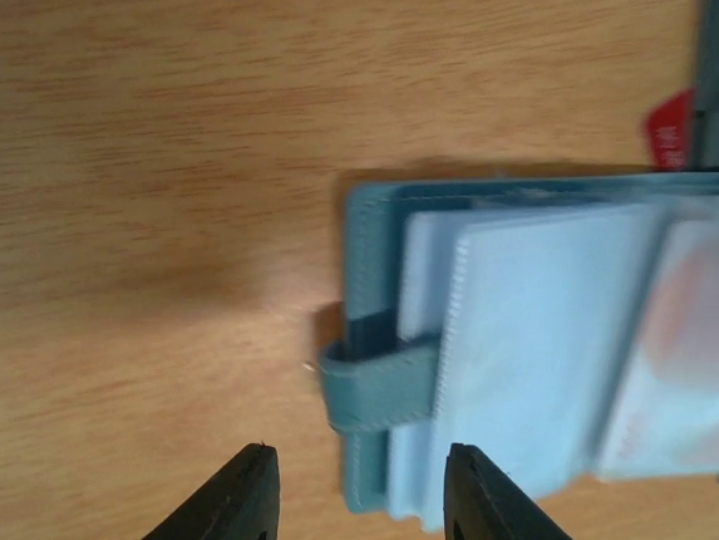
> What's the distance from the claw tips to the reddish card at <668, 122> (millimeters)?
110 mm
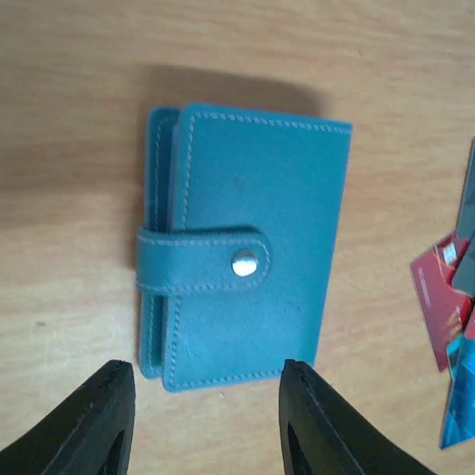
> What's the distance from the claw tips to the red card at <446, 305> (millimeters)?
189 mm
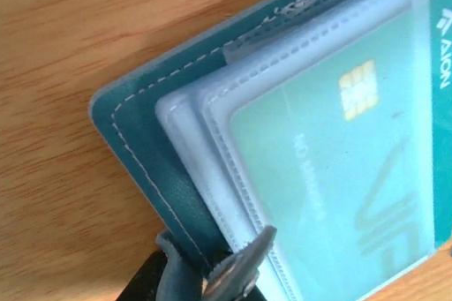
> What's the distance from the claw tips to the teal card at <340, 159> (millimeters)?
49 mm
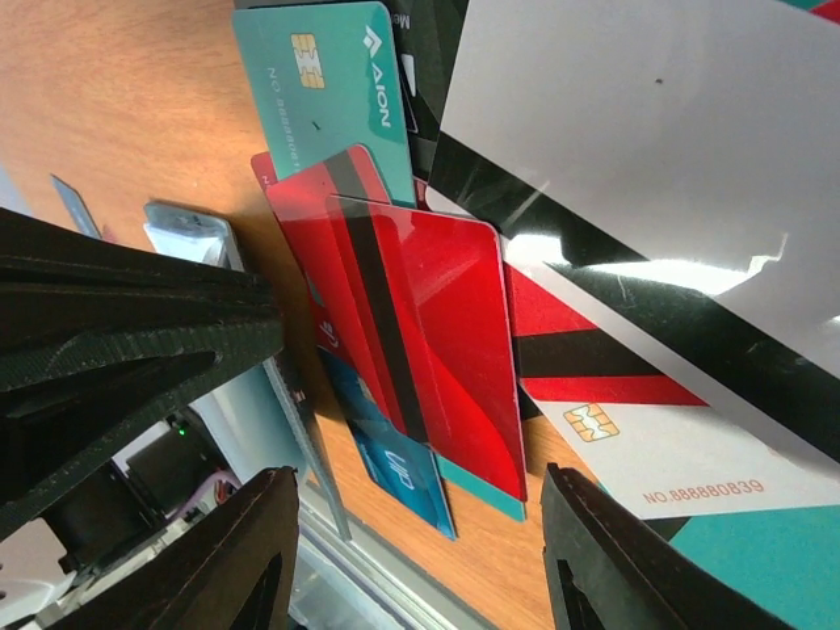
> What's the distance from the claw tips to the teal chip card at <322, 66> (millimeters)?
89 mm
